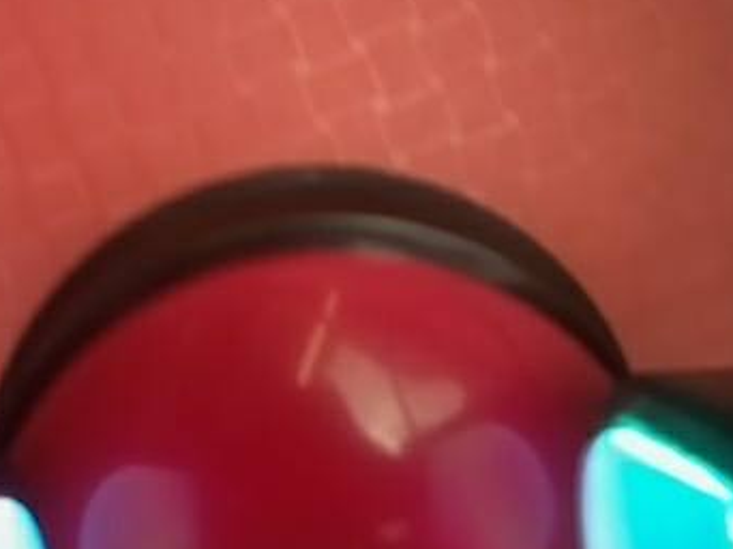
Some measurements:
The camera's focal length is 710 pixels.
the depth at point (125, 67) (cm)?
9.0 cm
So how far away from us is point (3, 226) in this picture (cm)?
9.0 cm
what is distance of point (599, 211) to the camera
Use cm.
10.1 cm
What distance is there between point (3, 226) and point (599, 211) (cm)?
8.2 cm
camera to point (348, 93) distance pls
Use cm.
9.5 cm
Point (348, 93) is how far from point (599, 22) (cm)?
3.7 cm
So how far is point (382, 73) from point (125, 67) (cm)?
3.5 cm
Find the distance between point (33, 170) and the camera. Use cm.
9.0 cm
